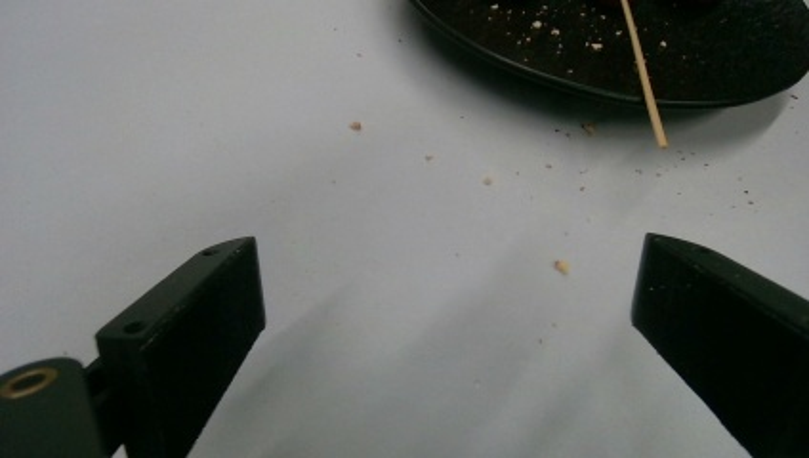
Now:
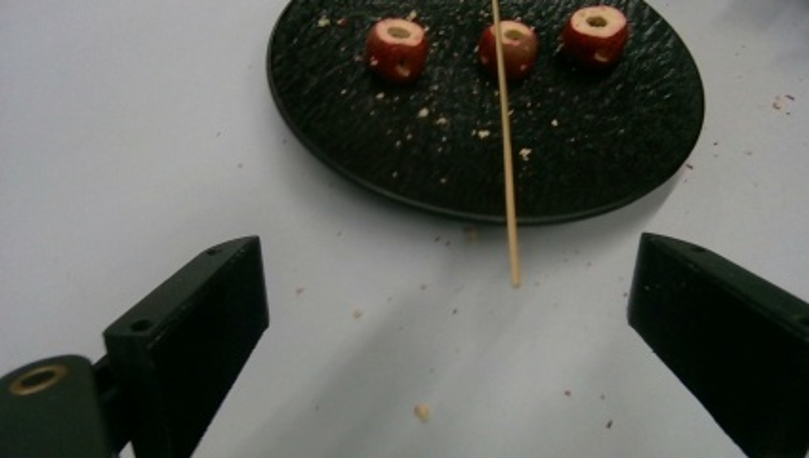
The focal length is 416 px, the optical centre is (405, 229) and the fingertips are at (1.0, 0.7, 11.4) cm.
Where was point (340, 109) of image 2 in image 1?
[461, 10]
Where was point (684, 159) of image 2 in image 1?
[793, 82]
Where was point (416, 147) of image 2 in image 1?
[537, 48]
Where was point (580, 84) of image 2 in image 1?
[684, 18]
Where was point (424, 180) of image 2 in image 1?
[553, 68]
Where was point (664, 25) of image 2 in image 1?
out of view
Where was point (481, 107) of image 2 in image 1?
[590, 27]
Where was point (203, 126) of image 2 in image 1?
[319, 23]
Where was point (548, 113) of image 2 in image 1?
[658, 35]
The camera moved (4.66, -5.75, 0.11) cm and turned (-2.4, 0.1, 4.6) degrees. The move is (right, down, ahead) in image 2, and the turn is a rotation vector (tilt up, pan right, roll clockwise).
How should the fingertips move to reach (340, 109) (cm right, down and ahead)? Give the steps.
In image 1: (461, 10)
Lens distortion: small
Without the rotation = (461, 10) rotated by (2.4, -0.1, -4.6) degrees = (443, -17)
Disparity in y = -17 - 109 = -126 px
Pixels from centre = -17 - 229 = -246 px
Depth = (focal length * move down - pixels from centre * move ahead) / disparity = (416 * (-5.75) - (-246) * 0.11) / (-126) = (-2392 - (-27.06)) / (-126) = -2364.94 / (-126) = 18.8 cm
Right of the camera = (x - centre x) * depth / focal length = (340 - 405) * 18.8 / 416 = -2.9 cm
Down from the camera = (y - centre y) * depth / focal length = (109 - 229) * 18.8 / 416 = -5.4 cm
From the fingertips = (right, down, depth) - fingertips = (-2.9, -5.4, 18.8) - (1.0, 0.7, 11.4) = (-3.9, -6.1, 7.4) cm
Would the fingertips close on that exact spot? no
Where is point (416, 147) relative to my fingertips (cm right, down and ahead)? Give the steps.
In image 1: (537, 48)
Lens distortion: small
Without the rotation = (537, 48) rotated by (2.4, -0.1, -4.6) degrees = (523, 17)
Disparity in y = 17 - 147 = -130 px
Pixels from centre = 17 - 229 = -212 px
Depth = (focal length * move down - pixels from centre * move ahead) / disparity = (416 * (-5.75) - (-212) * 0.11) / (-130) = (-2392 - (-23.32)) / (-130) = -2368.68 / (-130) = 18.2 cm
Right of the camera = (x - centre x) * depth / focal length = (416 - 405) * 18.2 / 416 = 0.5 cm
Down from the camera = (y - centre y) * depth / focal length = (147 - 229) * 18.2 / 416 = -3.6 cm
From the fingertips = (right, down, depth) - fingertips = (0.5, -3.6, 18.2) - (1.0, 0.7, 11.4) = (-0.5, -4.3, 6.8) cm
Would the fingertips close on that exact spot? no
